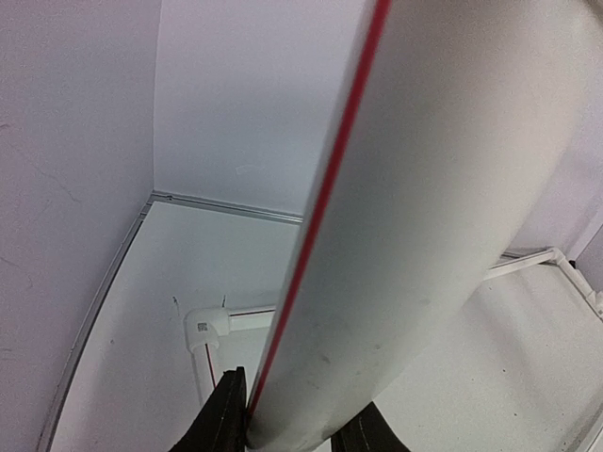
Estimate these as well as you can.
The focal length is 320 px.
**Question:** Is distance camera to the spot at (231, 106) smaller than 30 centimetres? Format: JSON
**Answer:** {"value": false}

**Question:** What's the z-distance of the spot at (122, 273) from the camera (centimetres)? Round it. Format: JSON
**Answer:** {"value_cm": 39}

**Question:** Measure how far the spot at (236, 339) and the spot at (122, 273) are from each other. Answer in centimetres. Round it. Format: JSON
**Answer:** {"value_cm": 18}

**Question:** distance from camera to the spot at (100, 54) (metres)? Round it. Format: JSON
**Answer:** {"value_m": 0.26}

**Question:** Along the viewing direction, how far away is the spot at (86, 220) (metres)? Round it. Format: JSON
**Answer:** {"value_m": 0.31}

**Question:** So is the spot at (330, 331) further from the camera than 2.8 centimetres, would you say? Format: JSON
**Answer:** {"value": true}

